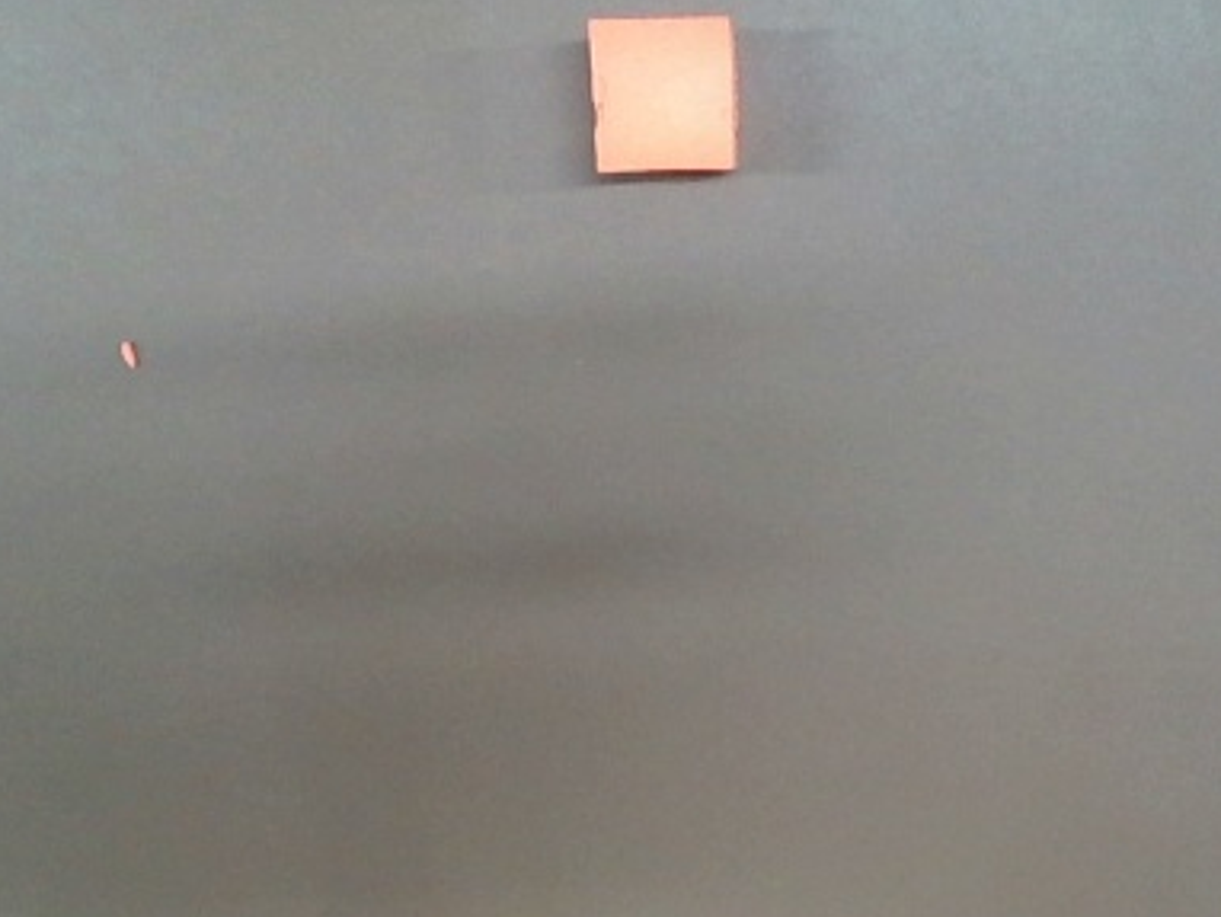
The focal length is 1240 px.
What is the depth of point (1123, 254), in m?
0.586
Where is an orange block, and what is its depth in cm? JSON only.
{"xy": [669, 65], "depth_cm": 51.9}
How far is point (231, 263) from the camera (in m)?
0.617
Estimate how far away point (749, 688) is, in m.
0.671
